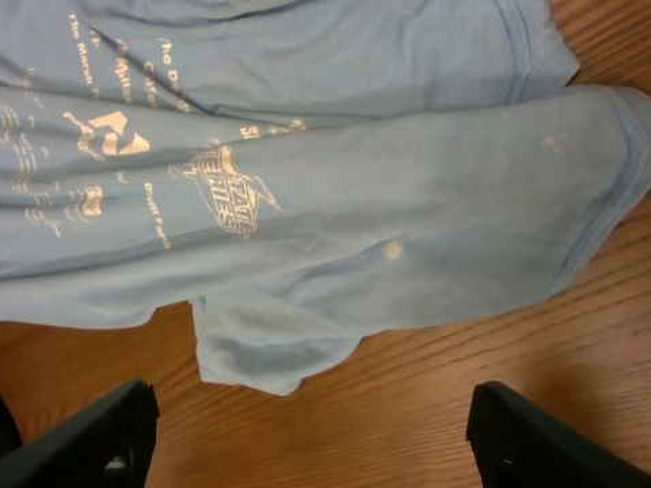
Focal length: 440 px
From where this photo was taken, how far away is the point at column 275, row 25? 0.274 metres
what depth is the point at column 289, row 429 at 0.380 metres
Could you tell me how far apart the point at column 368, row 145 and the point at column 289, row 429 really are? 0.251 metres
What's the depth to the point at column 544, row 429? 0.070 metres
Which is more close to camera, the point at column 94, row 292 or the point at column 368, row 145? the point at column 368, row 145
Can you estimate how far the point at column 94, row 292 is from the point at column 544, row 429? 0.422 metres
Along the viewing direction, how far away is the point at column 83, row 204? 0.379 metres
Under 0.8 metres from the camera, the point at column 252, row 328? yes
